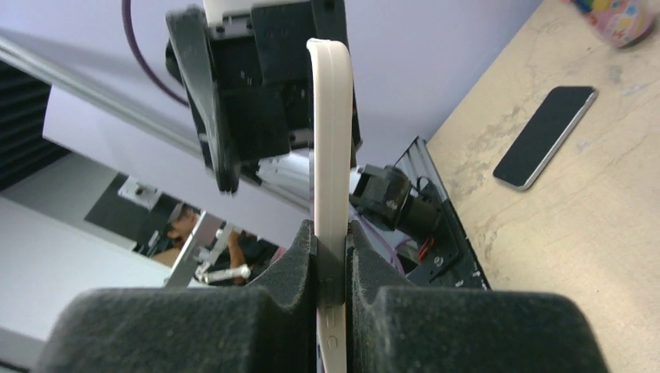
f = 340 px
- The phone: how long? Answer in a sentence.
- Measured end to end, the phone is approximately 0.146 meters.
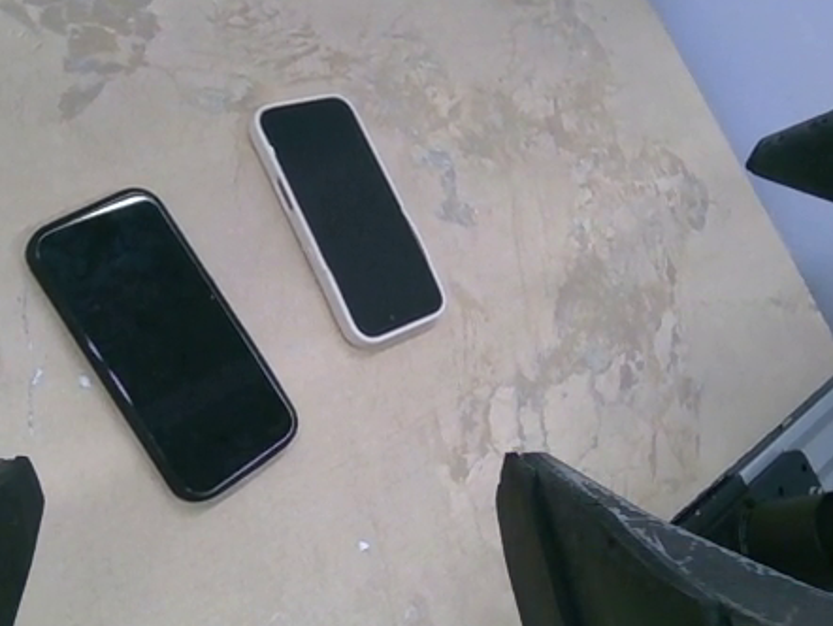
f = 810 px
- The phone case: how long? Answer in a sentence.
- Measured end to end, the phone case is approximately 0.152 meters.
